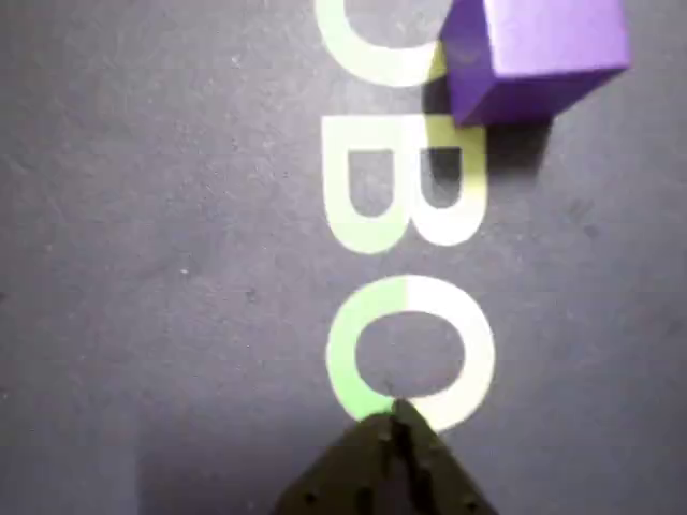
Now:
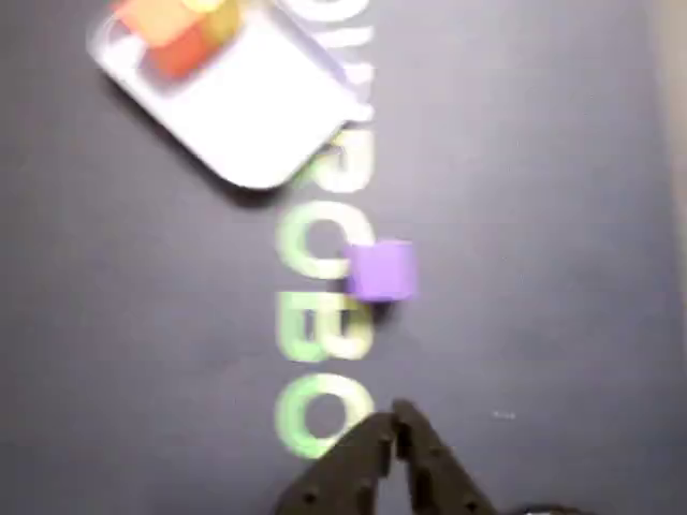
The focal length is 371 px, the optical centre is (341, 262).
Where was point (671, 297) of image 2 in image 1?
out of view
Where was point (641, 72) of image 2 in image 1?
out of view
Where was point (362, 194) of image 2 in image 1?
out of view
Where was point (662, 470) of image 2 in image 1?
out of view
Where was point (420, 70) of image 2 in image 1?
out of view
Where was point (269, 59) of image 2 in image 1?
out of view
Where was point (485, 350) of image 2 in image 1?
out of view
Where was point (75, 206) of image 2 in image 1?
out of view
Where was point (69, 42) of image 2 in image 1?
out of view
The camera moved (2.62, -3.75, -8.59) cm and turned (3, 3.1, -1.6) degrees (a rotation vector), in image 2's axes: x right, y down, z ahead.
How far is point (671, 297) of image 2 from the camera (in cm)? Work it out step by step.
Same point in image 1: out of view, so can't triangulate
Depth by eye: about 17.8 cm
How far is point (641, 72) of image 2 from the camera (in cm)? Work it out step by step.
Same point in image 1: out of view, so can't triangulate
Depth by eye: about 18.1 cm
